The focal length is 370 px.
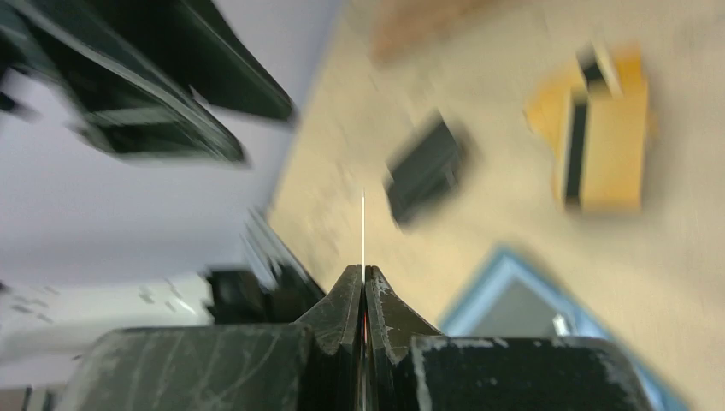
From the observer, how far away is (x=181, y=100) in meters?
0.154

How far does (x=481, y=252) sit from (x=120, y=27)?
311 mm

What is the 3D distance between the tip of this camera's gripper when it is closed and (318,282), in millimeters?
421

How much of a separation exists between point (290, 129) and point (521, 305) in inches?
22.30

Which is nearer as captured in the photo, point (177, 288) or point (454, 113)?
point (454, 113)

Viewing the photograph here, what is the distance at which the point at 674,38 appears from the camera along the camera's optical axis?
263mm

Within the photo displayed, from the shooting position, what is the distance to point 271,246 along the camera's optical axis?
2.246ft

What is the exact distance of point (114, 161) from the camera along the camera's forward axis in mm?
596

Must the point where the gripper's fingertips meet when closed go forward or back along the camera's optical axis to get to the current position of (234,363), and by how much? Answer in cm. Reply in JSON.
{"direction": "back", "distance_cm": 11.7}

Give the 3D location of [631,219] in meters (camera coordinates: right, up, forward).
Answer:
(0.187, -0.006, 0.263)

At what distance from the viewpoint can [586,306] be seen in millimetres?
275

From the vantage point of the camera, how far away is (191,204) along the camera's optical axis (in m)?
0.693

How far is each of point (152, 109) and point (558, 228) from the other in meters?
0.292

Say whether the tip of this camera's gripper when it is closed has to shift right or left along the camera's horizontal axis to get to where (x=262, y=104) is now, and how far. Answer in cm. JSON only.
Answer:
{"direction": "left", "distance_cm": 5.0}

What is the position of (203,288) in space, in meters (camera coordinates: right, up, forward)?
(-0.202, -0.094, 0.451)

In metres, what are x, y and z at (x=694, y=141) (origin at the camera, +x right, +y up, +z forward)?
(0.216, 0.046, 0.244)

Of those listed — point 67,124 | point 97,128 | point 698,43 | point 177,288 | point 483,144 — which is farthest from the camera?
point 67,124

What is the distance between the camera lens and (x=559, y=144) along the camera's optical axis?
0.285 metres

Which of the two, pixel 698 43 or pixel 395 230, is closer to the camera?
pixel 698 43

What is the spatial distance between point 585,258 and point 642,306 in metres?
0.048

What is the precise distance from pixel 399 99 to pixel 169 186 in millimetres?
443

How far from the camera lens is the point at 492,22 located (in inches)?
15.40

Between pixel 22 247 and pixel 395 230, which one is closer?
pixel 395 230

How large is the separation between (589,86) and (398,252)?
9.89 inches

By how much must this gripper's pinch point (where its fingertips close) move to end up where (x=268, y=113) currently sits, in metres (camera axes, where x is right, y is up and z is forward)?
(-0.048, 0.074, 0.035)

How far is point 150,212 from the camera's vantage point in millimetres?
658

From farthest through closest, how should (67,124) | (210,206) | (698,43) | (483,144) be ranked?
(210,206) → (67,124) → (483,144) → (698,43)
